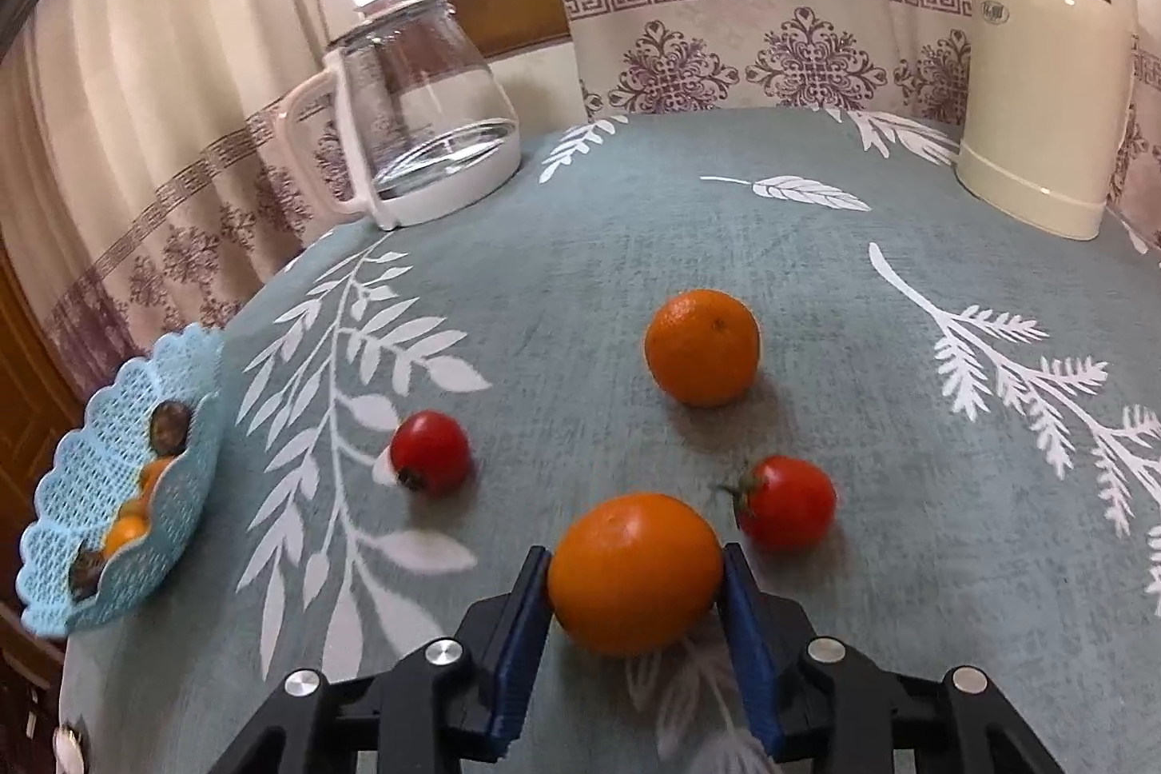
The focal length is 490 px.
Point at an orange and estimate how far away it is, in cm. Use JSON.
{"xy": [637, 570], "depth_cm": 9.8}
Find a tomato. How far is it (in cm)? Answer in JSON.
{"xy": [428, 444], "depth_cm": 15.6}
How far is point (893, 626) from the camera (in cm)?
11.1
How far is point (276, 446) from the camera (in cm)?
20.5
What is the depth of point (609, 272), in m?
0.235
